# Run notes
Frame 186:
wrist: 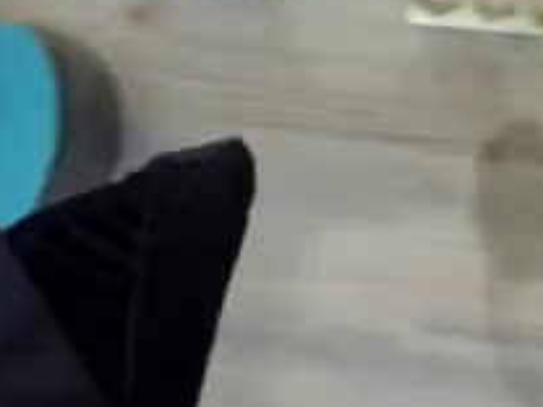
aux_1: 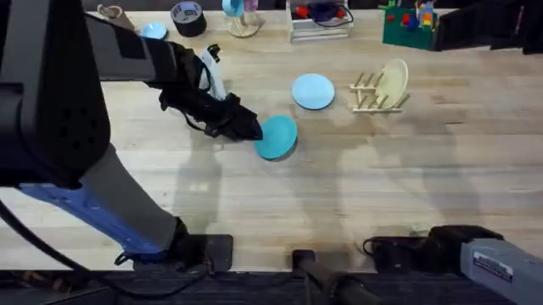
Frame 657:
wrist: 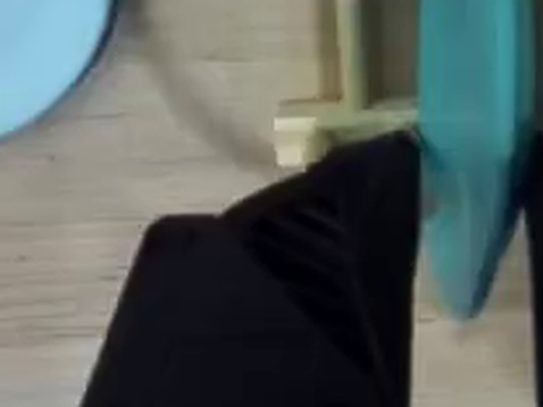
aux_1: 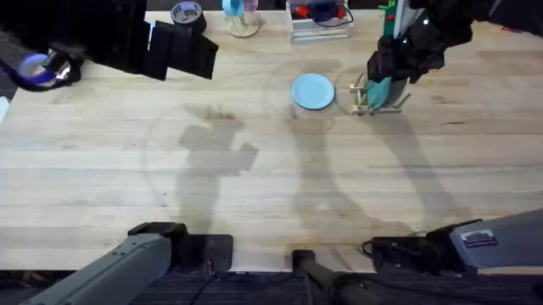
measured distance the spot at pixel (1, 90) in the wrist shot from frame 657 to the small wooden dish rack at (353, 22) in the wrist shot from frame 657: 103 mm
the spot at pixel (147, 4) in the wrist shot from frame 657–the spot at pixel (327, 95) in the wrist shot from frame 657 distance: 60 mm
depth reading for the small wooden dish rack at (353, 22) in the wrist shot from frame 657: 279 mm
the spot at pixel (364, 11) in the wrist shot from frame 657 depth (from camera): 282 mm
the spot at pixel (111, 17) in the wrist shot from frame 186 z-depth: 517 mm
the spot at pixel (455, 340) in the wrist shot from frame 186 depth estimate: 472 mm
